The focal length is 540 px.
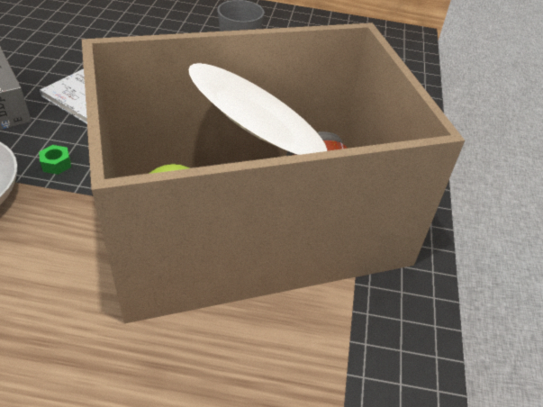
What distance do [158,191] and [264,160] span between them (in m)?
0.10

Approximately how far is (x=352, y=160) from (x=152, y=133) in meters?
0.34

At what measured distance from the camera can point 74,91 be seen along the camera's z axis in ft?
3.03

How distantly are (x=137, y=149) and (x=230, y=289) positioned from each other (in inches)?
10.35

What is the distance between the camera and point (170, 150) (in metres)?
0.79

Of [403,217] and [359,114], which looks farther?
[359,114]

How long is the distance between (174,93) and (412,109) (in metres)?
0.31

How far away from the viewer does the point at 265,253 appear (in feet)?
2.02

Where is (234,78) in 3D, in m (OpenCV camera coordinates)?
(-0.047, -0.161, 0.693)

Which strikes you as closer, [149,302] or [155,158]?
[149,302]

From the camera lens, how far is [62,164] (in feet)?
2.62

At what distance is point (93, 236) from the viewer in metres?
0.73

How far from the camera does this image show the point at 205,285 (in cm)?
62.8

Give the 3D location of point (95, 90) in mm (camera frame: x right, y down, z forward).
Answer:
(-187, -120, 582)

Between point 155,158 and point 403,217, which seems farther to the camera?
point 155,158

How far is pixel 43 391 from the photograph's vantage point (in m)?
0.58

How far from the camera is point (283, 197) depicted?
55.4 cm
